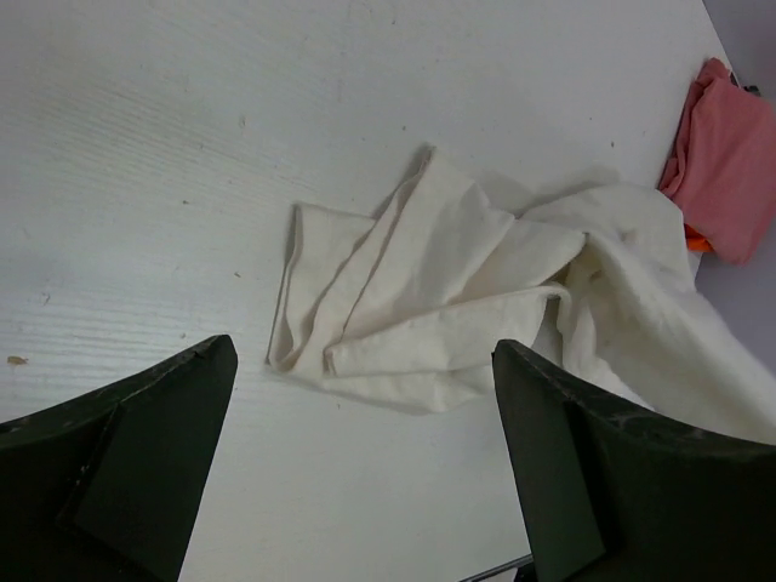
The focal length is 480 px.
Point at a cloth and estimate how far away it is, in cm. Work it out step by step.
Position in the image: (720, 169)
Opposite edges: (701, 250), (750, 95)
Apparent span = sqrt((750 - 701)^2 + (250 - 95)^2) = 163 px
True span: about 19.9 cm
Depth = focal length * true span / apparent span = 480 * 19.9 / 163 = 58.6 cm
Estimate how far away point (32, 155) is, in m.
0.19
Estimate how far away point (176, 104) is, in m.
0.22
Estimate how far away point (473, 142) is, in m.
0.36
